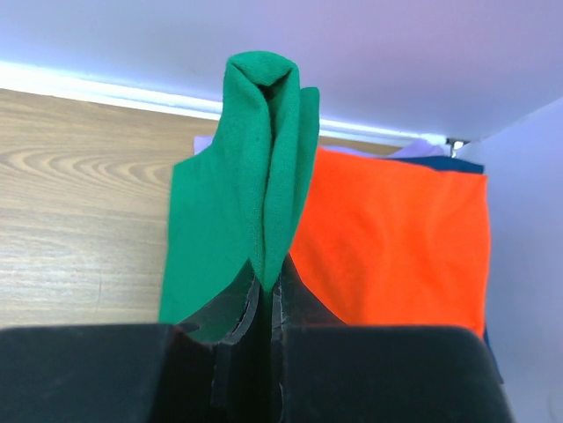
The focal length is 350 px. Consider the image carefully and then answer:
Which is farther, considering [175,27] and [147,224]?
[147,224]

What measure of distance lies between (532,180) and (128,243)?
0.368 meters

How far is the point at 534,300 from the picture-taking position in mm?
301

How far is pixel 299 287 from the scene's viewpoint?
0.337 ft

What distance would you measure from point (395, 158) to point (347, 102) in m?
0.069

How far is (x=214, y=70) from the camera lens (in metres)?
0.293

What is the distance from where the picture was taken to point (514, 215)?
32.7 centimetres

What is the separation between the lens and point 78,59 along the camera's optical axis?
28.8 centimetres

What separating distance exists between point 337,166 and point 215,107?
14.3 centimetres

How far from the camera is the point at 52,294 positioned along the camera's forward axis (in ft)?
0.945

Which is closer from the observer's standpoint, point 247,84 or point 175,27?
point 247,84

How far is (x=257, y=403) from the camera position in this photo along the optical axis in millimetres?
83

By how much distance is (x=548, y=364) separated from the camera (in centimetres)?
28.4

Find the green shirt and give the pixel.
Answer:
(237,202)

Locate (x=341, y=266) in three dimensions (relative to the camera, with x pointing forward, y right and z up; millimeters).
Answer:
(276, 46, -41)

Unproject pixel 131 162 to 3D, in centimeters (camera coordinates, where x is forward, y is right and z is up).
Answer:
(32.2, -14.1, 4.8)

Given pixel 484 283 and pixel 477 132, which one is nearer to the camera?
pixel 484 283

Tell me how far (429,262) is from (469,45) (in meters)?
0.163
